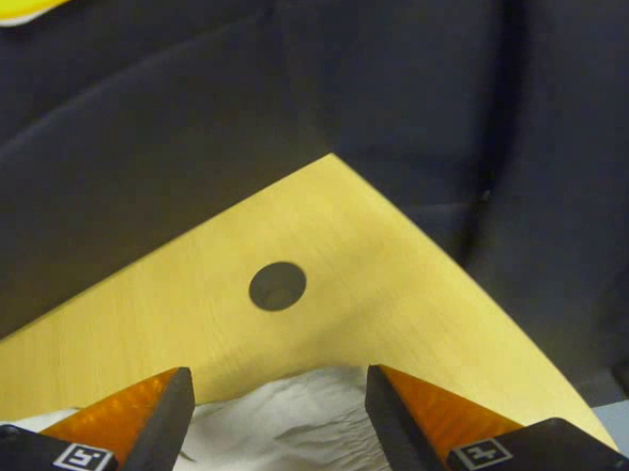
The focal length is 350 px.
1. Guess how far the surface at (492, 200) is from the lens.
I'd say 48.2 centimetres.
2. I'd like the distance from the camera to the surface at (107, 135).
It's about 26.9 centimetres away.
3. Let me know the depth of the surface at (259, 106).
Roughly 34.4 centimetres from the viewpoint.
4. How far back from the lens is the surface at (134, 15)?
About 19.0 centimetres.
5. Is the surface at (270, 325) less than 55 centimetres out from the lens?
Yes.
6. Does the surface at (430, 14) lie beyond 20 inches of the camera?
No.
